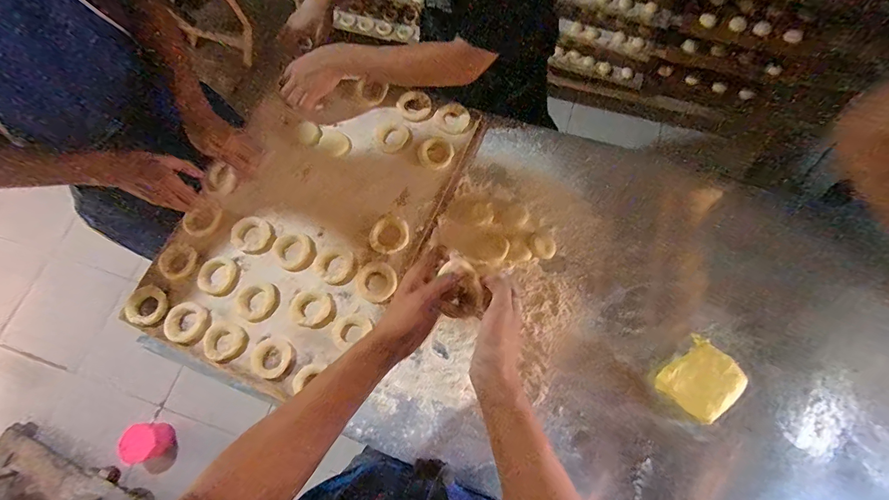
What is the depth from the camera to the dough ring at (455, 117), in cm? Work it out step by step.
Edges: (437, 112), (469, 113)
True span parallel to the image plane ≈ 6.1 cm
Span in pixels = sqrt((469 - 437)^2 + (113 - 112)^2) = 32 px
Focal length ≈ 400 px
Distance from the camera = focal length * true span / span in pixels = 400 * 6.1 / 32 = 76.2 cm
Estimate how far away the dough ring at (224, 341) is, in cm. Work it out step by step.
Edges: (201, 341), (248, 341)
True span parallel to the image plane ≈ 7.5 cm
Span in pixels = 248 - 201 = 47 px
Distance from the camera = focal length * true span / span in pixels = 400 * 7.5 / 47 = 63.8 cm
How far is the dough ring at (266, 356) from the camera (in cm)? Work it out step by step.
Edges: (250, 358), (294, 358)
True span parallel to the image plane ≈ 7.1 cm
Span in pixels = 294 - 250 = 44 px
Distance from the camera = focal length * true span / span in pixels = 400 * 7.1 / 44 = 64.5 cm
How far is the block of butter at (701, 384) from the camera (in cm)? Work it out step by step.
Edges: (673, 358), (734, 404)
True span parallel to the image plane ≈ 11.7 cm
Span in pixels = sqrt((734 - 673)^2 + (404 - 358)^2) = 76 px
Distance from the camera = focal length * true span / span in pixels = 400 * 11.7 / 76 = 61.6 cm
